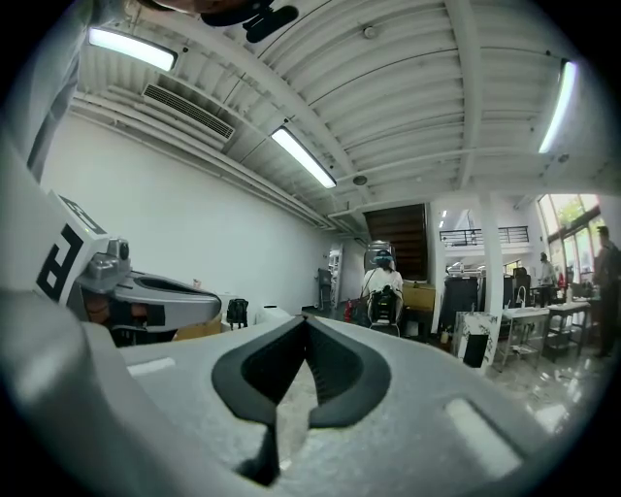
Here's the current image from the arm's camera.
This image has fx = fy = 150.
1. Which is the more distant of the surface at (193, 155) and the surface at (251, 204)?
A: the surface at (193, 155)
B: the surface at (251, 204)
B: the surface at (251, 204)
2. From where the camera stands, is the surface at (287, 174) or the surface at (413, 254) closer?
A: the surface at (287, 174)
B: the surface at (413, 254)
A: the surface at (287, 174)
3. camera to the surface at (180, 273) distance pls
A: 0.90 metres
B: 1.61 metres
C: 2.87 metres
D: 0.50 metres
B: 1.61 metres
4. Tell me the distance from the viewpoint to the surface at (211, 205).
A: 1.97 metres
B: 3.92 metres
A: 1.97 metres
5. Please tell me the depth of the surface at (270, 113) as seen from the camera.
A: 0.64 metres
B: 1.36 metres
B: 1.36 metres
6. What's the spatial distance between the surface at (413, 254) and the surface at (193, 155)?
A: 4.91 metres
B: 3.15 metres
A: 4.91 metres
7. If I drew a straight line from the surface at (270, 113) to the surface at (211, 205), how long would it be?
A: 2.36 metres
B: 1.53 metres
B: 1.53 metres
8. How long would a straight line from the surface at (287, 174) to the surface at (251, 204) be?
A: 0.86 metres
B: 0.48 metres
A: 0.86 metres
